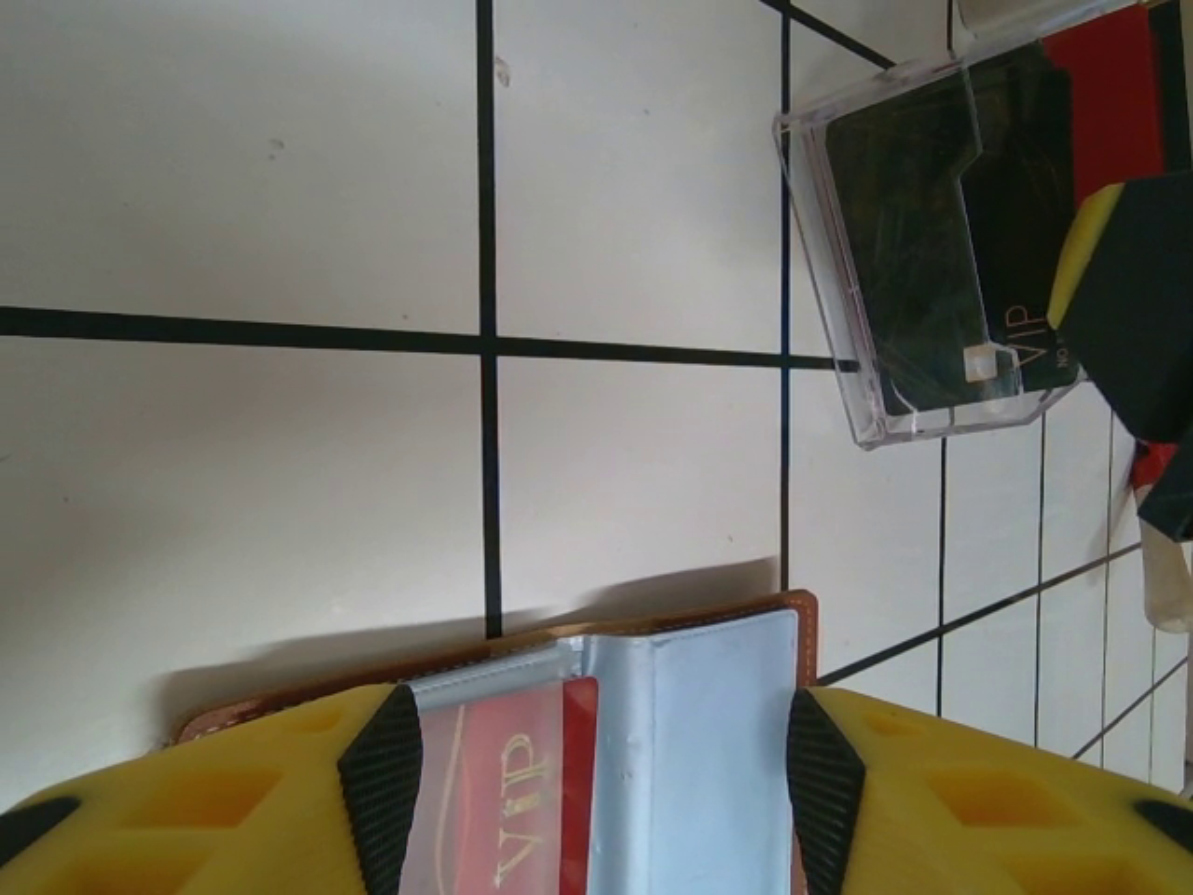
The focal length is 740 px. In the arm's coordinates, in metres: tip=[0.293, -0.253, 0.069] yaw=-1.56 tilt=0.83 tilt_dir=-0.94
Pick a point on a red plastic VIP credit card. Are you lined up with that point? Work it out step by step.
Red plastic VIP credit card: at (504, 815)
Spot straight below the gripper: (390, 627)
Error right in the picture ≈ 0.019 m
Error up in the picture ≈ -0.038 m
Picture right, in the arm's axes = (cos(yaw), sin(yaw)) = (cos(-1.56), sin(-1.56)) = (0.011, -1.000)
Picture up, in the arm's axes = (-sin(yaw), cos(yaw)) = (1.000, 0.011)
Move = error right * picture right + error up * picture up = 0.019 * (0.011, -1.000) + (-0.038) * (1.000, 0.011) = (-0.038, -0.019) m
Goal = tip + move = (0.293, -0.253) + (-0.038, -0.019) = (0.255, -0.272) m
Length of the move = sqrt((-0.038)^2 + (-0.019)^2) = 0.042 m
Lined up (within 0.02 m)? 0.042 >= 0.02, so no
